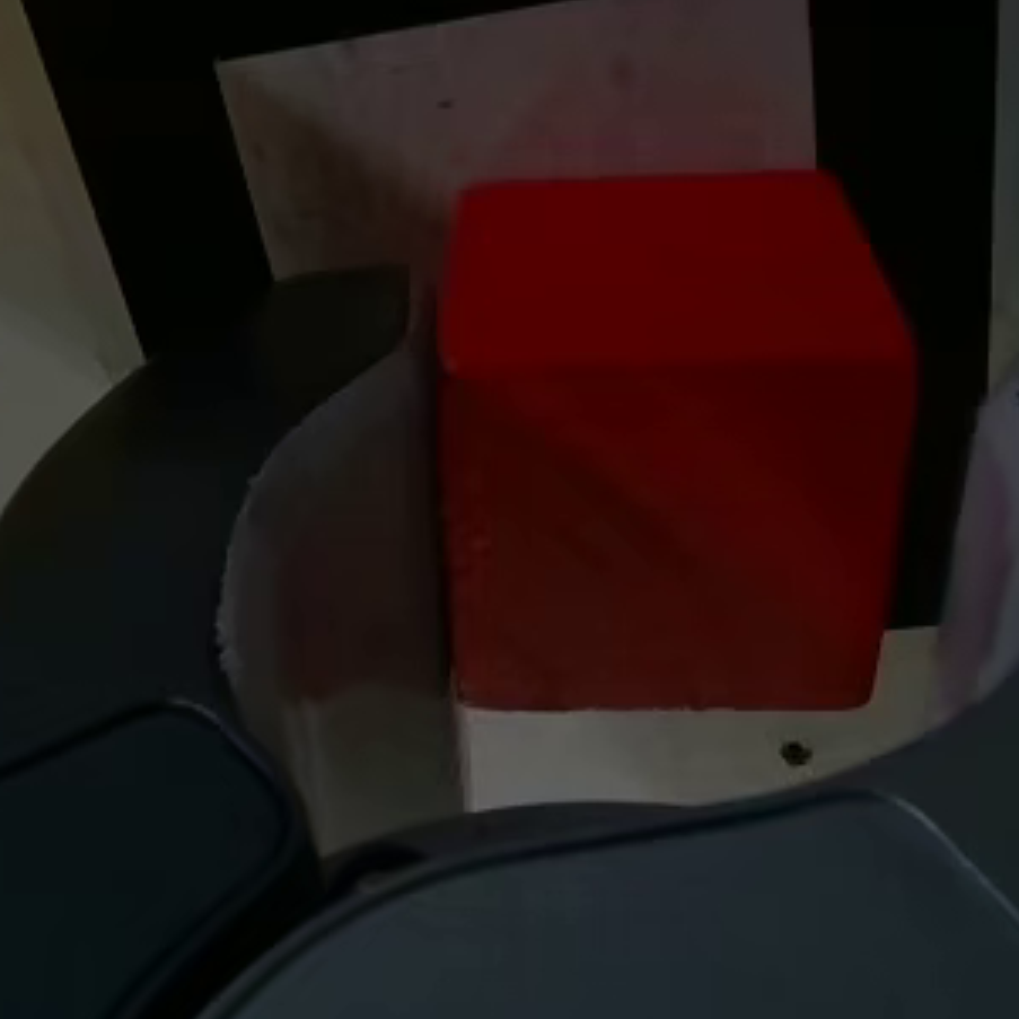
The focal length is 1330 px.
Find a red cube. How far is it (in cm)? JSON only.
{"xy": [682, 370], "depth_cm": 10.8}
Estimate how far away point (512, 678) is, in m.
0.122
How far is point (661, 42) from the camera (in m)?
0.135
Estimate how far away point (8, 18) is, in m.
0.138
